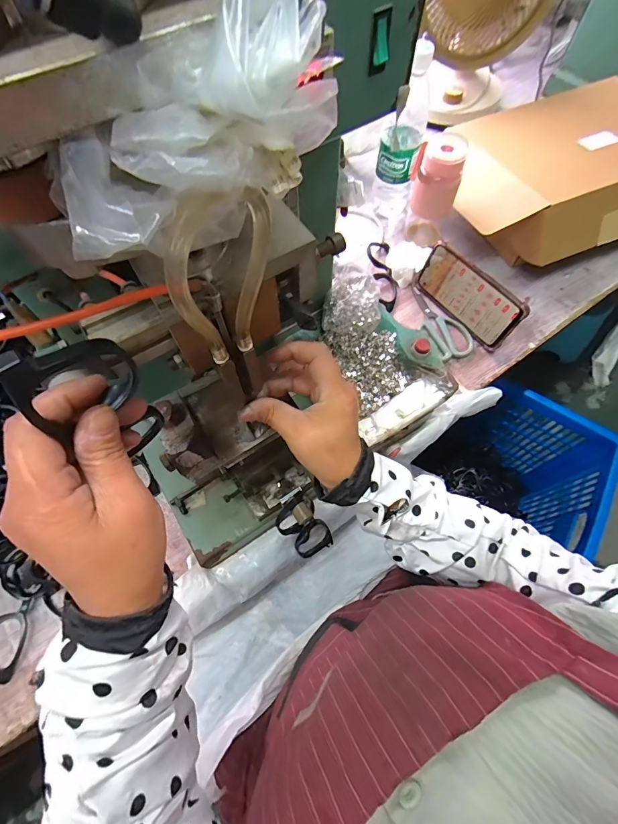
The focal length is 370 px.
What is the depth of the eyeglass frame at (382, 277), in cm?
60.9
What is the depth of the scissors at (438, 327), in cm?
57.8
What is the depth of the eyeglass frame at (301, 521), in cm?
42.2
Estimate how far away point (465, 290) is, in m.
0.55
